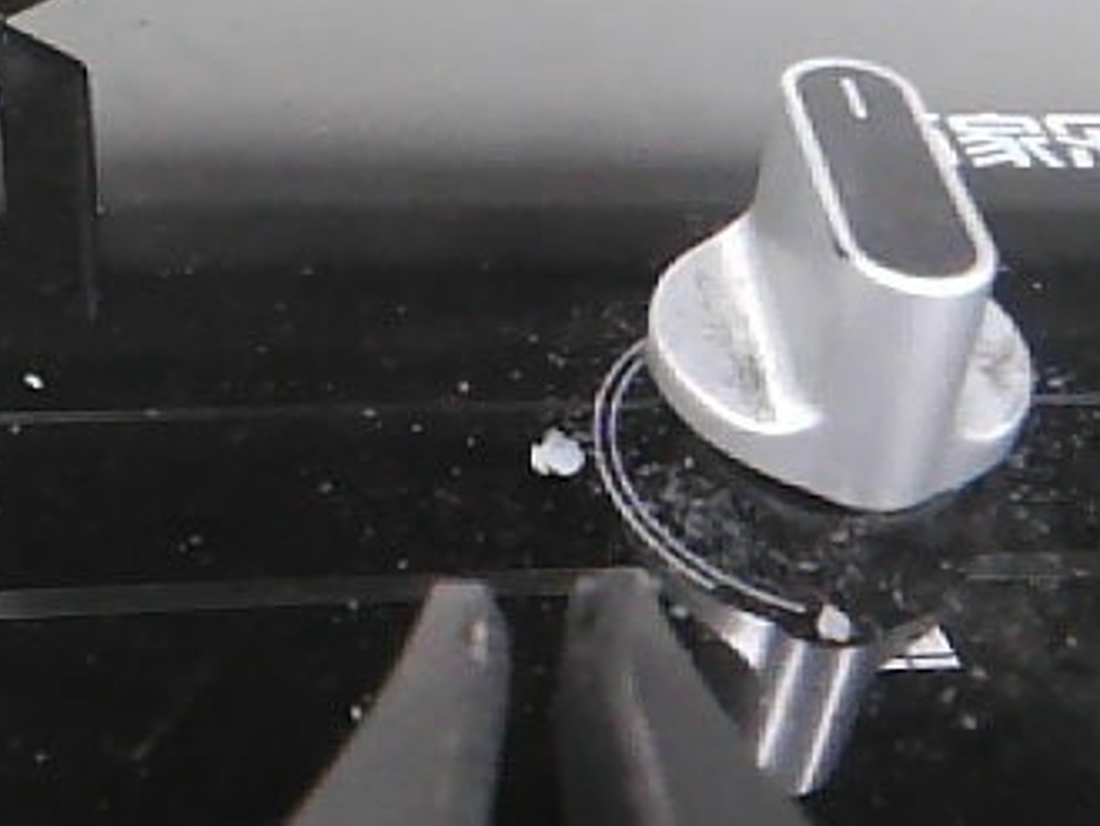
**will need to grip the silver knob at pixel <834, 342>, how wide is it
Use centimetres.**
3.6 cm

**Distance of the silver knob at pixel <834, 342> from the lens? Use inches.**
6.3 in

